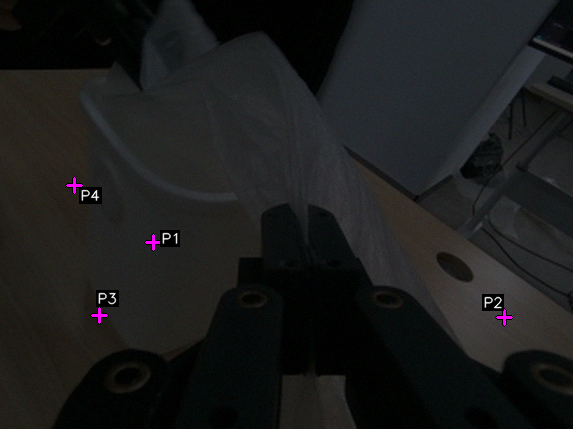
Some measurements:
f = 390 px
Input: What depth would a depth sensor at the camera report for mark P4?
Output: 36.7 centimeters.
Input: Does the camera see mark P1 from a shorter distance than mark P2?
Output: Yes.
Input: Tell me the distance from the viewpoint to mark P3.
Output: 27.5 centimeters.
